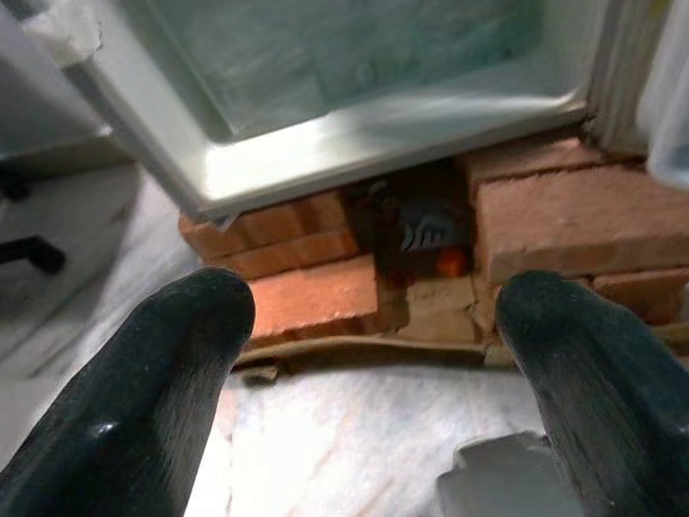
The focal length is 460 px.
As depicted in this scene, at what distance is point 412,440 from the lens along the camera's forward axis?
1.824 feet

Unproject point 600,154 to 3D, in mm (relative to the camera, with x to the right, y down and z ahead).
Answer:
(257, -105, 460)

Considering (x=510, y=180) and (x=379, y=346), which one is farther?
(x=379, y=346)

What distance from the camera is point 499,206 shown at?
1.537 feet

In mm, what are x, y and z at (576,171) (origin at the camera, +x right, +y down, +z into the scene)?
(238, -89, 469)

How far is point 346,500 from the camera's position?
1.765 ft

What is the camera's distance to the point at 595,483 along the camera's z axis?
6.9cm

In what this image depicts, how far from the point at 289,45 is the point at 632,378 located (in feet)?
1.57

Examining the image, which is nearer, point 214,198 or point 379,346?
point 214,198

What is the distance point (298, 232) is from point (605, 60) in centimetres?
37.3

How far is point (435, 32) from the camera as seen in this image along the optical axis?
1.551 ft

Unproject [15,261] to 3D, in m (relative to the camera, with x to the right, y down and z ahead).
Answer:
(-0.681, 0.007, 0.948)

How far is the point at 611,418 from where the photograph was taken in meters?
0.06

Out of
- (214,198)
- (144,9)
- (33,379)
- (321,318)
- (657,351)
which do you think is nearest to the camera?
(657,351)

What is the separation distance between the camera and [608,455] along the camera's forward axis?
2.56 inches

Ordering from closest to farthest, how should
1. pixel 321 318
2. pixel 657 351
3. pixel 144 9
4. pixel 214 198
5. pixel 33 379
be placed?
pixel 657 351, pixel 144 9, pixel 214 198, pixel 321 318, pixel 33 379

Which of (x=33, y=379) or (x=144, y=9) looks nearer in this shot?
(x=144, y=9)

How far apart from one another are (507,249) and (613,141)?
5.50 inches

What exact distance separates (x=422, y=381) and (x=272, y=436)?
0.21 m

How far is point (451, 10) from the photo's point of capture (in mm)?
456

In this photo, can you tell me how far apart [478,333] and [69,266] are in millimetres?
776

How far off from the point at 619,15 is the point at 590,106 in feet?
0.32

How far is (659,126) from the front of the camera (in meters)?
0.33
